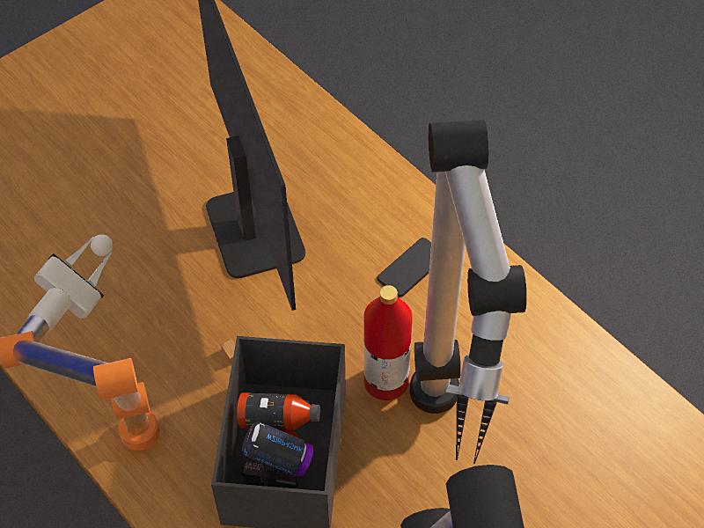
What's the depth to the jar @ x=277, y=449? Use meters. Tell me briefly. From the lens, the jar @ x=277, y=449 is about 2.14 m away.
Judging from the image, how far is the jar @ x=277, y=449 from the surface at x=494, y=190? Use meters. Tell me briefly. The direct distance between the jar @ x=277, y=449 and the surface at x=494, y=190 works out to 1.68 m.
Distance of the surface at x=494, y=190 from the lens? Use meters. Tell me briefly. The surface at x=494, y=190 has a depth from the camera of 3.65 m.
